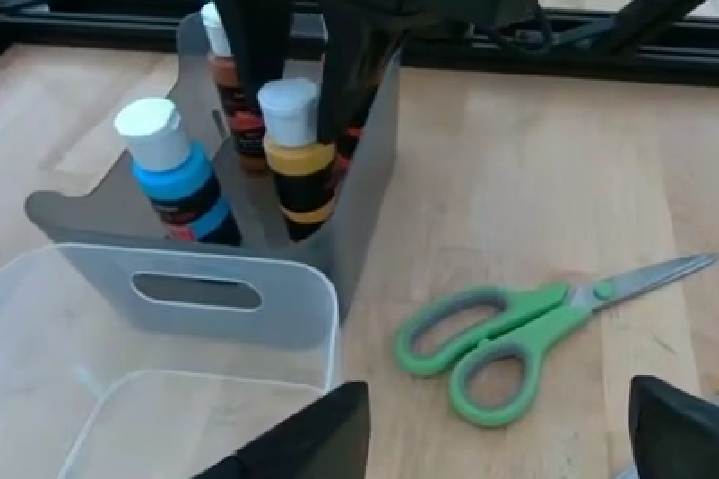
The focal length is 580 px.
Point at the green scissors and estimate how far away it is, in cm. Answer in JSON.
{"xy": [551, 309], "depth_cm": 30.6}
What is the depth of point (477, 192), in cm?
37.7
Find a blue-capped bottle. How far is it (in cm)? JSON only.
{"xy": [173, 167], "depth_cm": 26.6}
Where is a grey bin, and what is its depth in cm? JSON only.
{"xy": [108, 217], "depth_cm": 28.3}
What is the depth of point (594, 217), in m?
0.360
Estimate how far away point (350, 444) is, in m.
0.090
